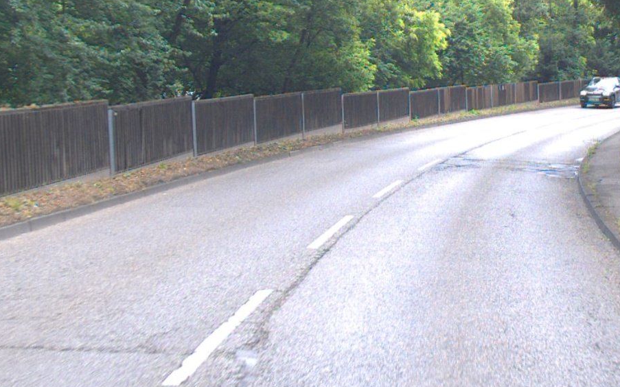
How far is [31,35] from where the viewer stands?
58.1 feet

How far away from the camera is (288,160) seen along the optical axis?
24514mm

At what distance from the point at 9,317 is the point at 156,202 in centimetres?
814

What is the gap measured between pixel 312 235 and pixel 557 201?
6.06 metres

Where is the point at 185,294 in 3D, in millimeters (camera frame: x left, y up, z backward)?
(986, -762, -9051)

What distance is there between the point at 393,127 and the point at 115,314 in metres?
29.2

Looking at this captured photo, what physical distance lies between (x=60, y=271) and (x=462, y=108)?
37467 mm

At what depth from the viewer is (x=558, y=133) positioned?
38616 mm

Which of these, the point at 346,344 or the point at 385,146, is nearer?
the point at 346,344

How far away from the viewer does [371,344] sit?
24.0 ft

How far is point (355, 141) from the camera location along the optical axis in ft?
104

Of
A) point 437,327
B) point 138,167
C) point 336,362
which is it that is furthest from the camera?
point 138,167

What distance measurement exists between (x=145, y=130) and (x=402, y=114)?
21.3 metres

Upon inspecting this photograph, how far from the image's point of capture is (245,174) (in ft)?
68.4

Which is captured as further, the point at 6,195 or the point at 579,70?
the point at 579,70

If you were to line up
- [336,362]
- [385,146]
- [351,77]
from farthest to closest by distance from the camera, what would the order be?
1. [351,77]
2. [385,146]
3. [336,362]

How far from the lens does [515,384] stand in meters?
6.21

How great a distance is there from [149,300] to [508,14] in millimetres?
48692

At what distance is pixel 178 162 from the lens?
19.8 metres

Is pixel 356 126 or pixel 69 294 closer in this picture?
pixel 69 294

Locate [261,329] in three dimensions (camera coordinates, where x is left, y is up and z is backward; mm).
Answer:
(324, -884, -7725)

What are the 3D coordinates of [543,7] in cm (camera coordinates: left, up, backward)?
(-1270, 965, -5921)

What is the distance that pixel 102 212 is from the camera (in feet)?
49.0
